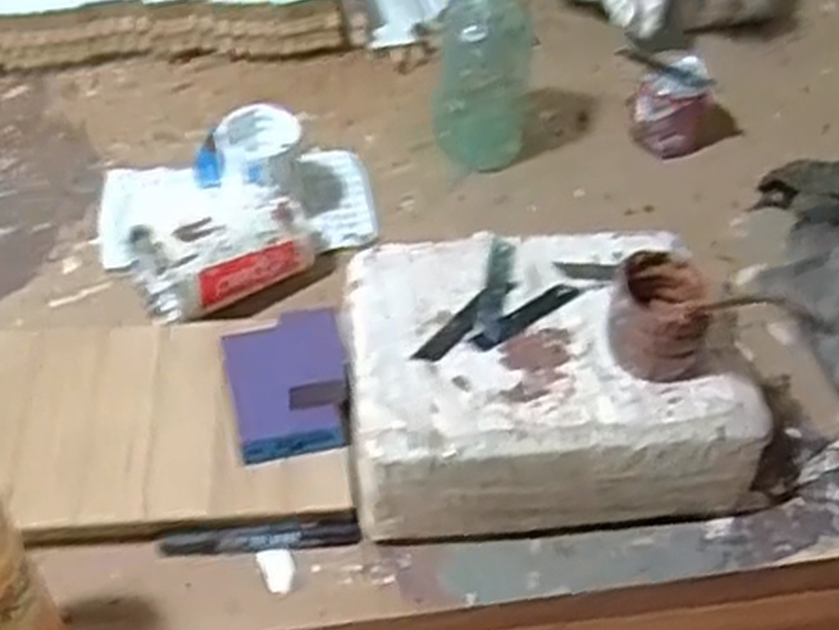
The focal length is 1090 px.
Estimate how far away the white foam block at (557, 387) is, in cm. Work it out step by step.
Edge pixels: (349, 418), (774, 418)
Physical size ≈ 29.3 cm
Apparent size = 774 − 349 = 425 px
Distance from the camera = focal length × physical size ÷ apparent size = 1090 × 29.3 ÷ 425 = 75.1 cm
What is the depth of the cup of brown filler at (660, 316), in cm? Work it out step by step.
Edge pixels: (660, 250), (660, 382)
Physical size ≈ 8.5 cm
Apparent size = 382 − 250 = 132 px
Distance from the camera = focal length × physical size ÷ apparent size = 1090 × 8.5 ÷ 132 = 70.2 cm
